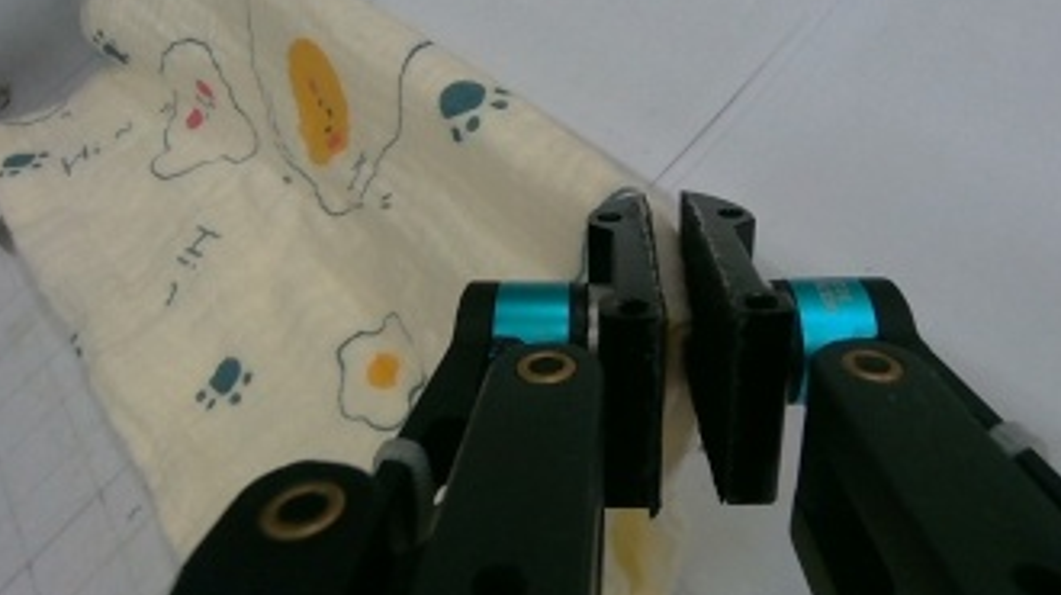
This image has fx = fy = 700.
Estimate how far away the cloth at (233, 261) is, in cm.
19.4
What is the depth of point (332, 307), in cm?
18.4
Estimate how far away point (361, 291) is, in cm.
18.2
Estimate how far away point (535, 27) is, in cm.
22.1
